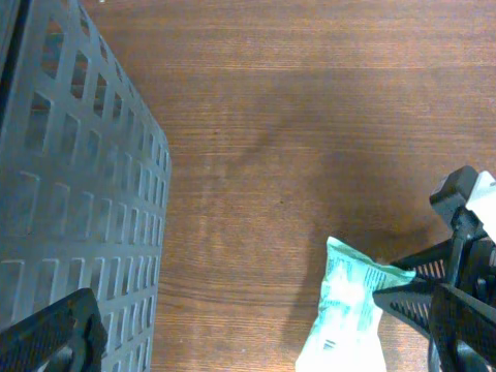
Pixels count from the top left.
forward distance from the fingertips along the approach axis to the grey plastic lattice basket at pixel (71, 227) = 7.6 centimetres
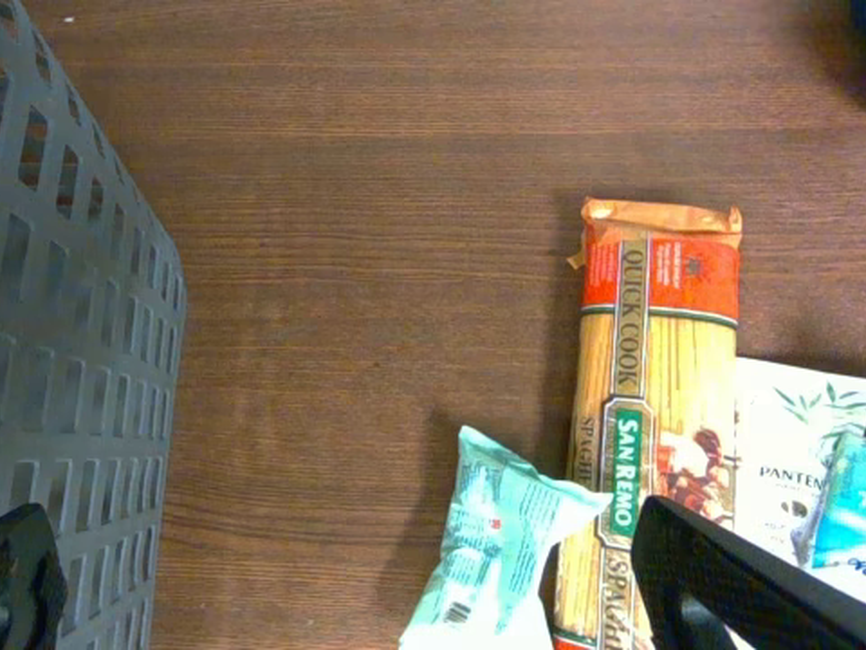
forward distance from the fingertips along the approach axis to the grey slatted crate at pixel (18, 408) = 8.2 centimetres
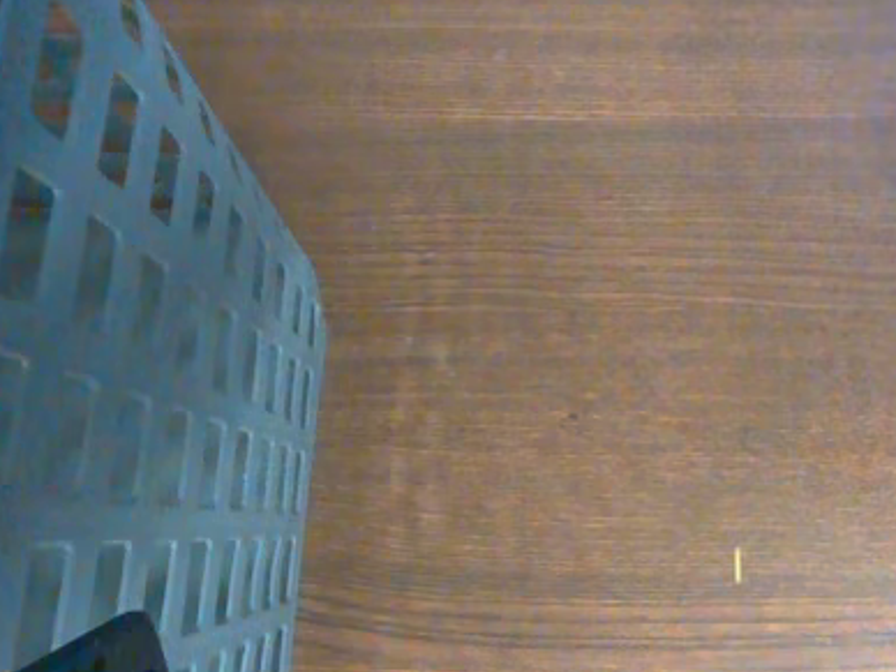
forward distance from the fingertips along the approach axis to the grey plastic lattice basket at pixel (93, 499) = 7.0 centimetres
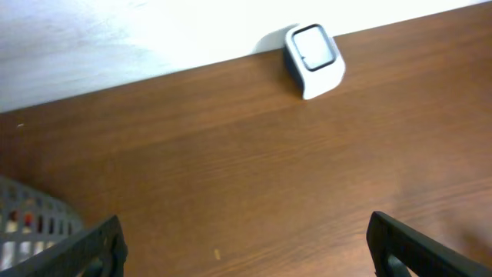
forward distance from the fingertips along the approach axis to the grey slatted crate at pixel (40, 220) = 16.3 centimetres
